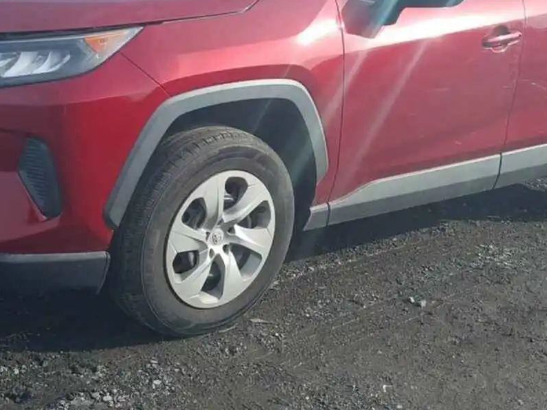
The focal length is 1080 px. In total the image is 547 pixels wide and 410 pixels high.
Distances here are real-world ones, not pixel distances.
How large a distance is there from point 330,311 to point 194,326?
0.71 metres

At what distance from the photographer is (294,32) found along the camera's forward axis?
3973 millimetres

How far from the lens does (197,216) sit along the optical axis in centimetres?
386

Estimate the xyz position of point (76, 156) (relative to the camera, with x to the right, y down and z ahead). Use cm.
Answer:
(-63, -16, 346)

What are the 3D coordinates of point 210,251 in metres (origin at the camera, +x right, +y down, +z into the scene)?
(-0.23, 0.17, 3.89)

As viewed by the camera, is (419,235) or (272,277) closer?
(272,277)

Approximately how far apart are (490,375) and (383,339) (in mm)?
447

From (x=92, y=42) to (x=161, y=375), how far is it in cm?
116

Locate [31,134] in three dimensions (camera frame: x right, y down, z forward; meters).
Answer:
(-0.77, -0.23, 3.41)

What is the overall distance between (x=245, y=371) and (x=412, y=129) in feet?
4.28

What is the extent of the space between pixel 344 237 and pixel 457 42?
47.1 inches

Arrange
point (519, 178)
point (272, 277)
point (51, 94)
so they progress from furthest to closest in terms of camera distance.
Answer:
point (519, 178) → point (272, 277) → point (51, 94)

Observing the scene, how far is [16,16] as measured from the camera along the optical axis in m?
3.48

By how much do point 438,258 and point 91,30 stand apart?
7.48 ft

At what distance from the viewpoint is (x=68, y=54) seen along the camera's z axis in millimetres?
3469

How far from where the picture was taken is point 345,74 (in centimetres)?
415

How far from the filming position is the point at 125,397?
11.7ft

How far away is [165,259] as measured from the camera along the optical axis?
12.4ft

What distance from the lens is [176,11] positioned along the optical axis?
373cm

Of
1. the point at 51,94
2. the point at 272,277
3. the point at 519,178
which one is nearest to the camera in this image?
the point at 51,94

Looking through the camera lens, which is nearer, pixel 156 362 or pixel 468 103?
pixel 156 362

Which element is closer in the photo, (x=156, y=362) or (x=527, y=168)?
(x=156, y=362)

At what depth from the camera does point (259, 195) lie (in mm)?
3971
